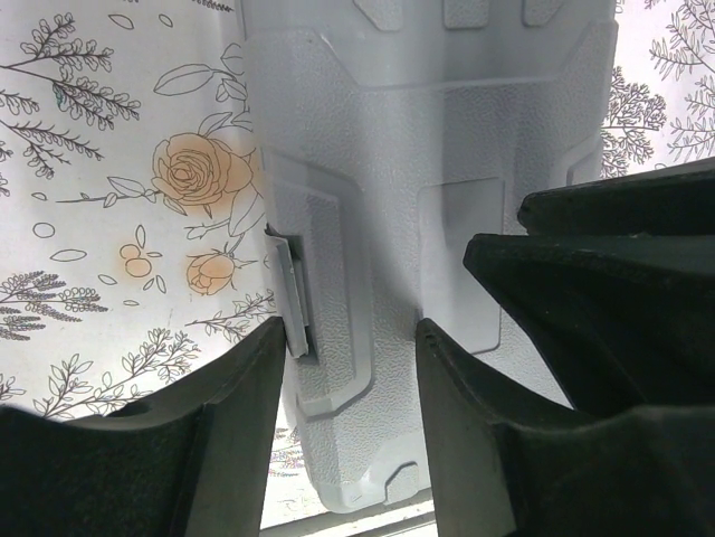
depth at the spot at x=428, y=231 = 13.8cm
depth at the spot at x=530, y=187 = 14.4cm
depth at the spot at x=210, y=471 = 7.2cm
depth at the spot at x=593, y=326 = 10.2cm
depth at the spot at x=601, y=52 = 13.7cm
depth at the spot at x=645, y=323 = 9.1cm
